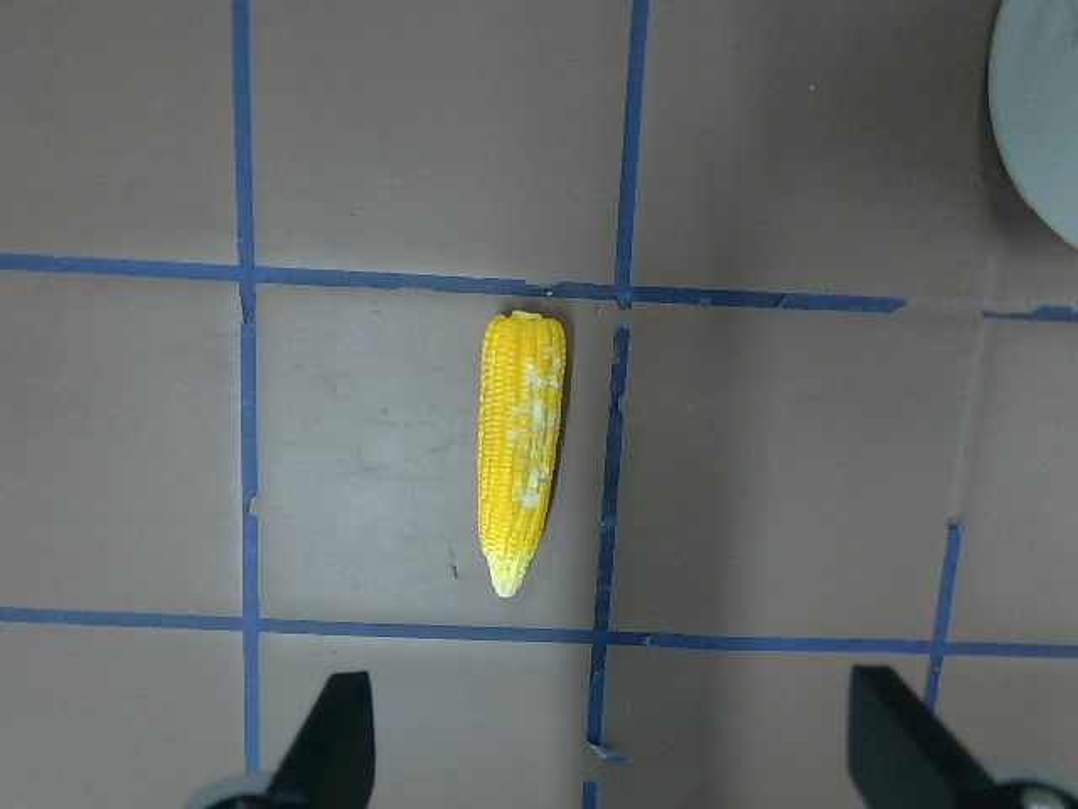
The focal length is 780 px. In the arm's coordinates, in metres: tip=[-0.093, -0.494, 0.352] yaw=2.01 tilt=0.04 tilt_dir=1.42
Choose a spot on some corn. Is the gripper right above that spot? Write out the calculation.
Corn: pixel (522, 375)
Spot straight below the gripper: (550, 431)
Error right in the image: about -0.015 m
Error up in the image: about 0.036 m
Image right, in the arm's axes = (cos(yaw), sin(yaw)) = (cos(2.01), sin(2.01)) = (-0.425, 0.905)
Image up, in the arm's axes = (-sin(yaw), cos(yaw)) = (-0.905, -0.425)
Move = error right * image right + error up * image up = -0.015 * (-0.425, 0.905) + 0.036 * (-0.905, -0.425) = (-0.026, -0.029) m
Goal = tip + move = (-0.093, -0.494) + (-0.026, -0.029) = (-0.119, -0.523) m
Length of the move = sqrt((-0.026)^2 + (-0.029)^2) = 0.039 m
Lined up (within 0.02 m)? 0.039 >= 0.02, so no
